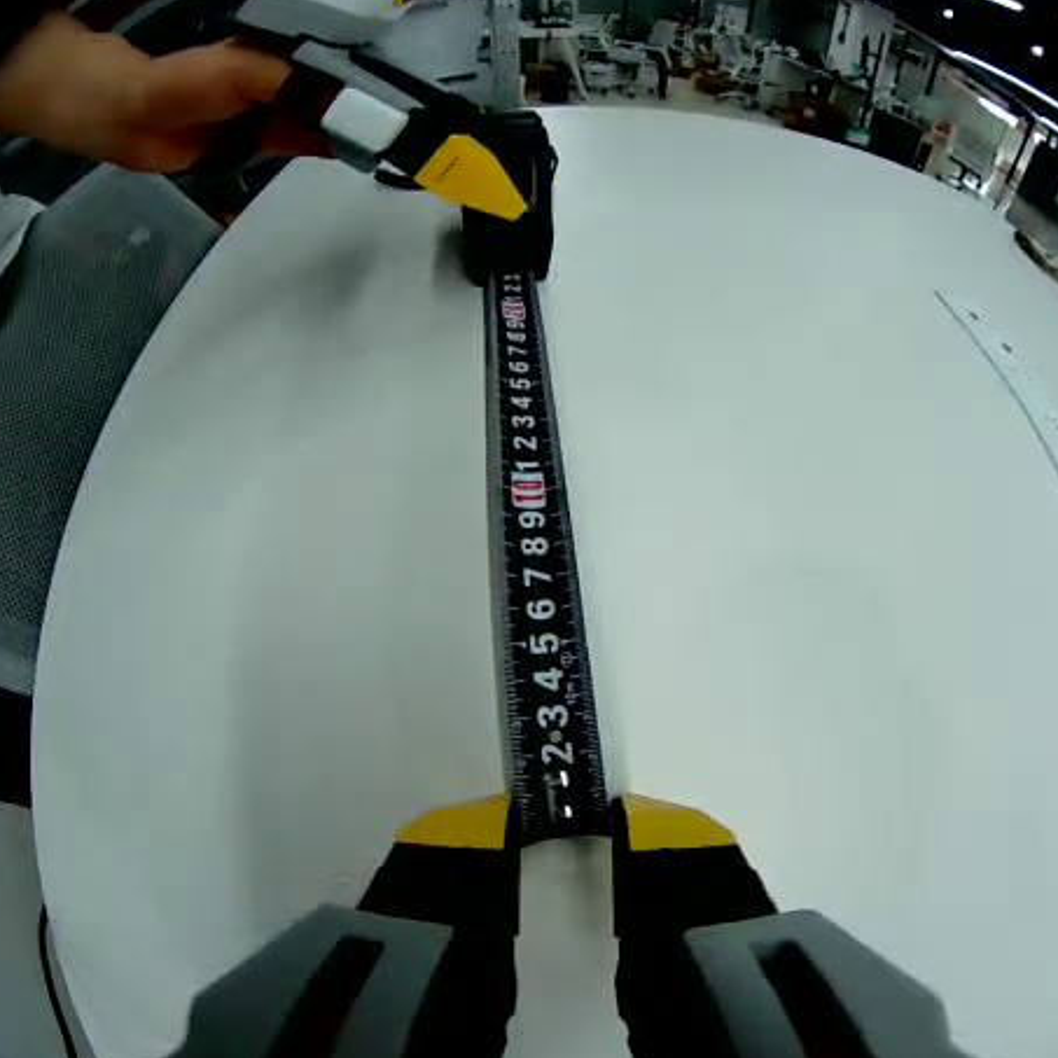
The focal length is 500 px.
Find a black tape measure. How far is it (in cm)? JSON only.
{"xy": [557, 783], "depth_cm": 11.3}
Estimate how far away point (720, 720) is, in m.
0.136
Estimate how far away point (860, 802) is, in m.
0.124
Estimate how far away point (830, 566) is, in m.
0.157
